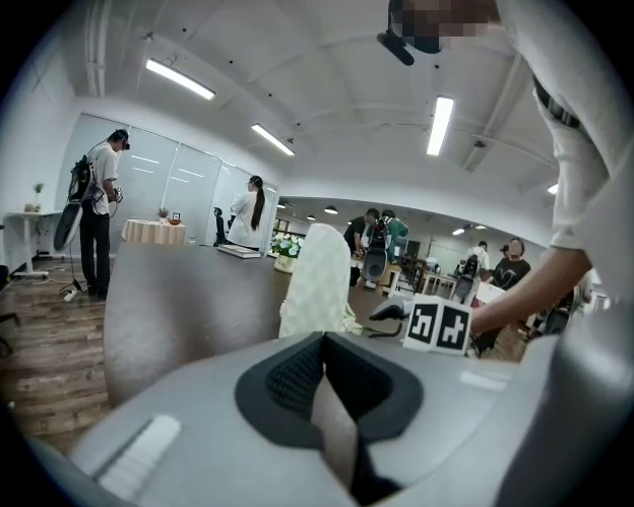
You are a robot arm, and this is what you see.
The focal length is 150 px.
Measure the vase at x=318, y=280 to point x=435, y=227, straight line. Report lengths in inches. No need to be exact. Best guess: 249 inches.
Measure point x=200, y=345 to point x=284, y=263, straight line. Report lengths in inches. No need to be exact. Best guess: 22 inches.
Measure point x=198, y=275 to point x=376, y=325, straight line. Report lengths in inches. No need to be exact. Best guess: 22 inches.
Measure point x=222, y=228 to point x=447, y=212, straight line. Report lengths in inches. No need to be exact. Best guess: 187 inches.
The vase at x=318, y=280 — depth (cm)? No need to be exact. Roughly 14 centimetres.
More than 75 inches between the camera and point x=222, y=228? Yep.
